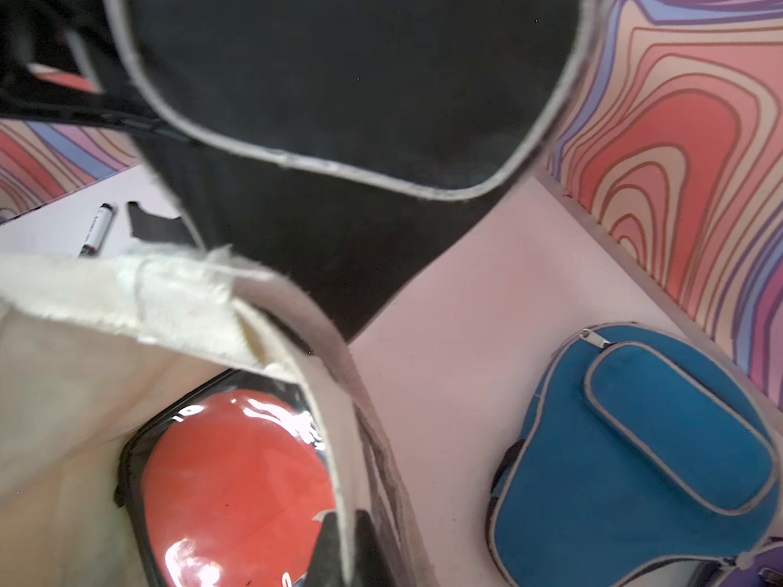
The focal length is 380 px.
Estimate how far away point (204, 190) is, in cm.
18.2
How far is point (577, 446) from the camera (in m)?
0.347
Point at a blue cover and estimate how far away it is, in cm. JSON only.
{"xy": [626, 478], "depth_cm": 33.0}
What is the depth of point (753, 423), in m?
0.337
